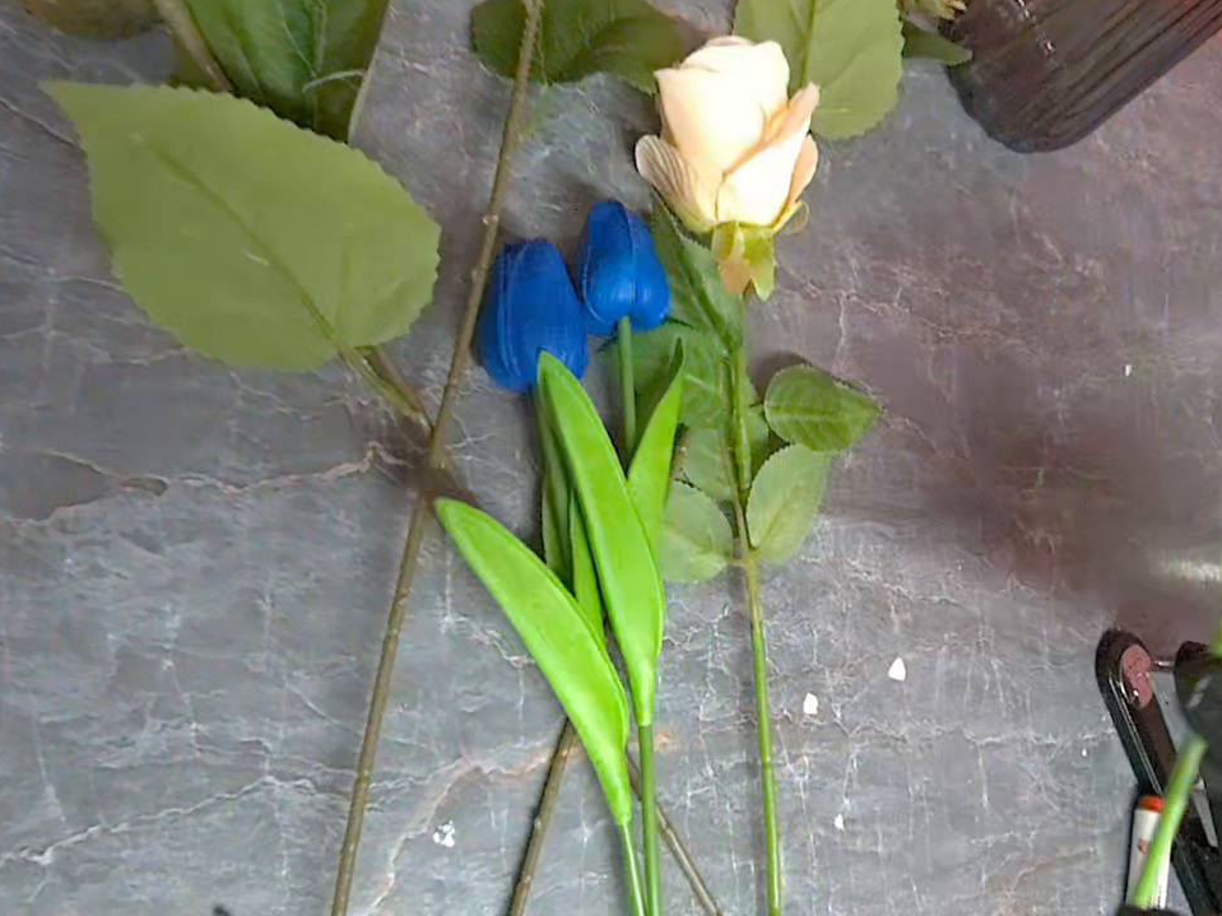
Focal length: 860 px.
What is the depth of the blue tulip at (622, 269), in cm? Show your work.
Physical size: about 3.8 cm
Edges: (614, 202), (628, 318)
Apparent size = sqrt((628 - 614)^2 + (318 - 202)^2) = 117 px
Distance from the camera = focal length * physical size / apparent size = 860 * 3.8 / 117 = 27.9 cm
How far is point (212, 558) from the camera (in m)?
0.23
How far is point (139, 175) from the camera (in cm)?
18.0
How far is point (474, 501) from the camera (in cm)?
27.7
